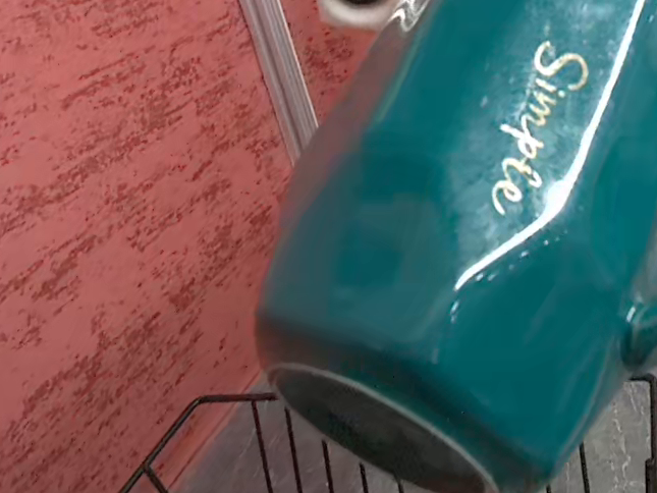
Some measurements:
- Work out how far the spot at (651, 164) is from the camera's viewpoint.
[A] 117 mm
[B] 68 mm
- A
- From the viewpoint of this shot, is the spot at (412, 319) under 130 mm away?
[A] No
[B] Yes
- B
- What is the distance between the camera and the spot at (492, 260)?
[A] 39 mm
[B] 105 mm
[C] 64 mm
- B
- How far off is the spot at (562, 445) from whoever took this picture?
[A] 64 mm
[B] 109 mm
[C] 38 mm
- B
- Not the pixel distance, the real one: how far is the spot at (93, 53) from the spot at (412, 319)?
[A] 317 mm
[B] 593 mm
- B
